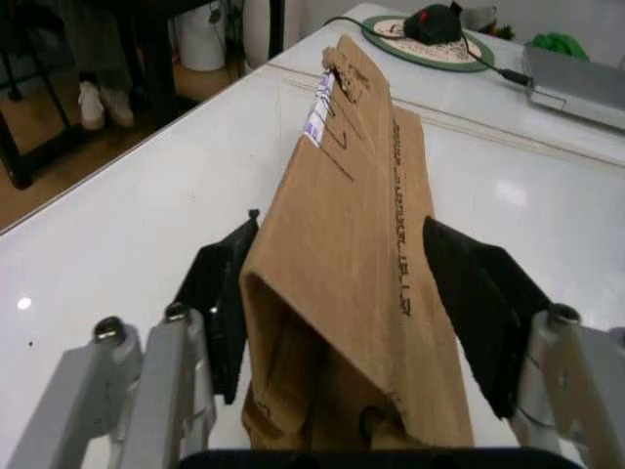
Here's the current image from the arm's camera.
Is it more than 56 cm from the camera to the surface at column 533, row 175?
no
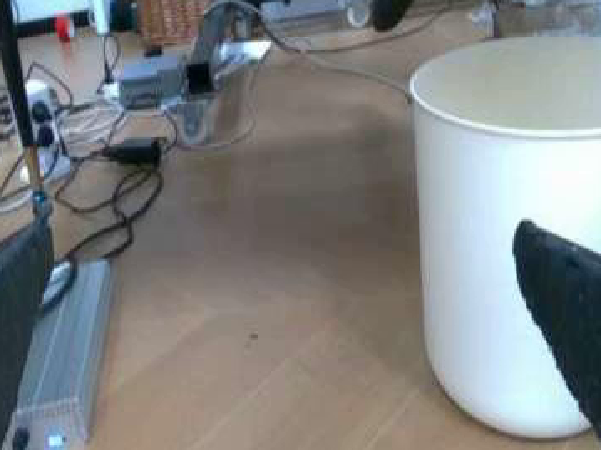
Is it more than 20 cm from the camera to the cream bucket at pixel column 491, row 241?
yes
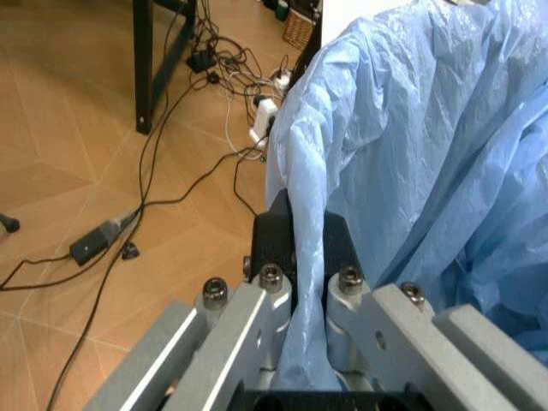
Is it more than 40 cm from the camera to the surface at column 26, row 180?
yes
